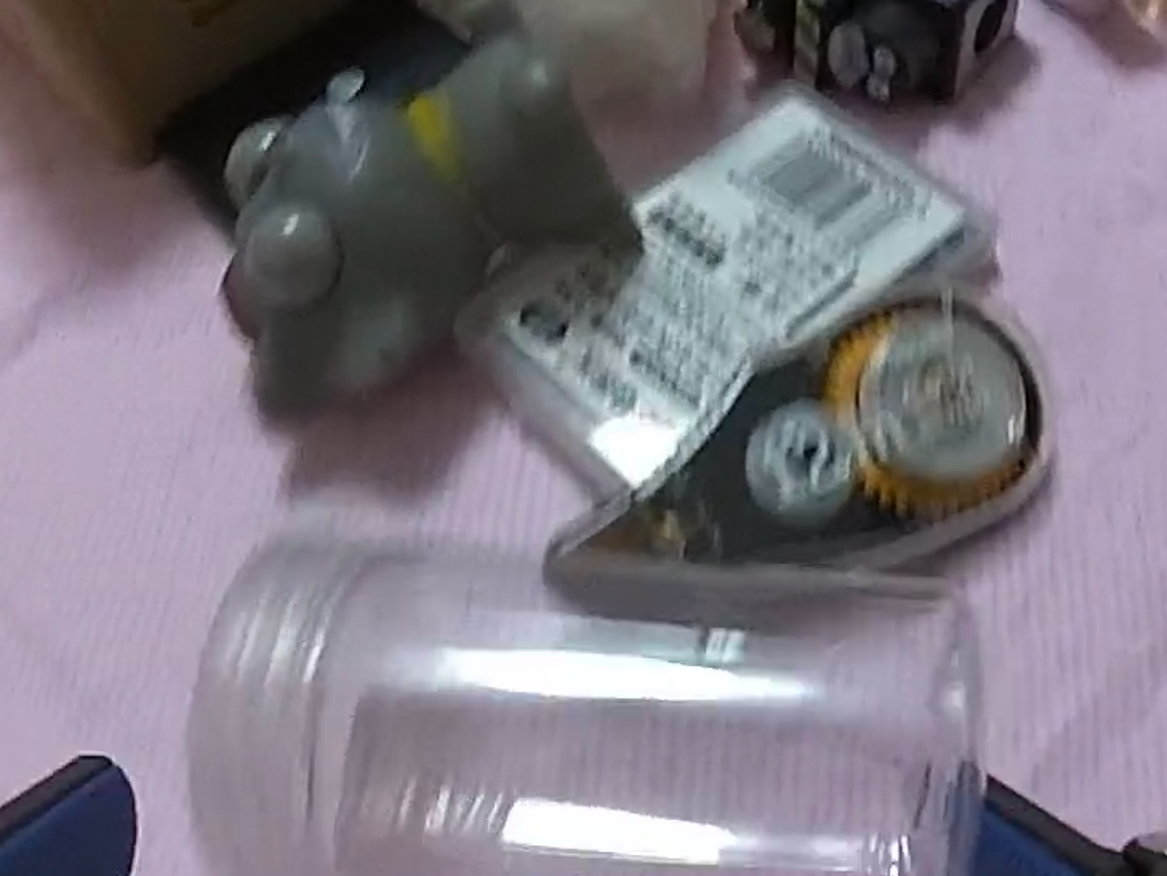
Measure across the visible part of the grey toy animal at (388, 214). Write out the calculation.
Real size: about 6.6 cm
Opposite edges: (228, 305), (573, 110)
Size in pixels = sqrt((573 - 228)^2 + (305 - 110)^2) = 396 px
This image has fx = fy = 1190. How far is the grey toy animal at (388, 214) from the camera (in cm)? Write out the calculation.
Depth = focal length * real size / size in pixels = 1190 * 6.6 / 396 = 19.8 cm
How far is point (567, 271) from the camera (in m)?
0.21
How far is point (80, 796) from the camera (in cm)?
12.6
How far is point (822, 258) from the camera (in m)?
0.20
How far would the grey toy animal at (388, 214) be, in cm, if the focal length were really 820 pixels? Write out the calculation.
Depth = focal length * real size / size in pixels = 820 * 6.6 / 396 = 13.7 cm
